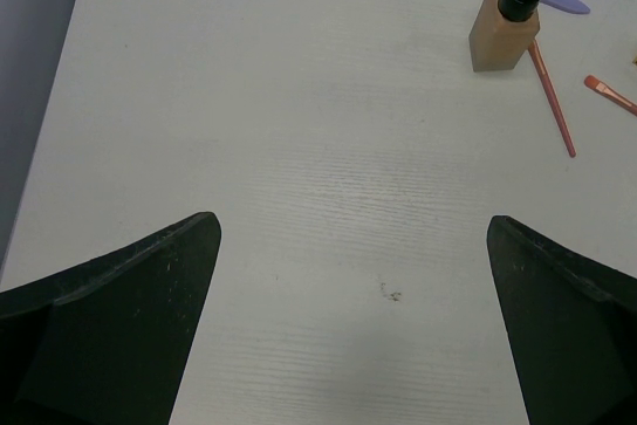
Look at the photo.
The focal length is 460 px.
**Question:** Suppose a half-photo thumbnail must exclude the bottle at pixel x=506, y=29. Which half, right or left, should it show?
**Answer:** left

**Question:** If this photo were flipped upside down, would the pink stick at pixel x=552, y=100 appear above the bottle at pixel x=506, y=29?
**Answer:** yes

